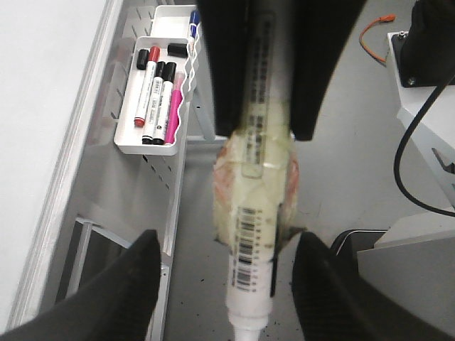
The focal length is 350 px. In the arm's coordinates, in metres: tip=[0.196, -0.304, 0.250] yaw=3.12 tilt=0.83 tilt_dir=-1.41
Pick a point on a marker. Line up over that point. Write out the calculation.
Marker: pixel (249, 270)
Going straight down, the gripper lands at: (226, 255)
Offset right in the image ≈ 0.009 m
Offset up in the image ≈ -0.007 m
Image right, in the arm's axes = (cos(yaw), sin(yaw)) = (cos(3.12), sin(3.12)) = (-1.000, 0.022)
Image up, in the arm's axes = (-sin(yaw), cos(yaw)) = (-0.022, -1.000)
Move = offset right · image right + offset up · image up = 0.009 · (-1.000, 0.022) + (-0.007) · (-0.022, -1.000) = (-0.009, 0.007) m
New position = tip + move = (0.196, -0.304) + (-0.009, 0.007) = (0.187, -0.297) m
Length of the move = √((-0.009)² + 0.007²) = 0.011 m
Lined up before the move (within 0.02 m)? 0.011 < 0.02, so yes
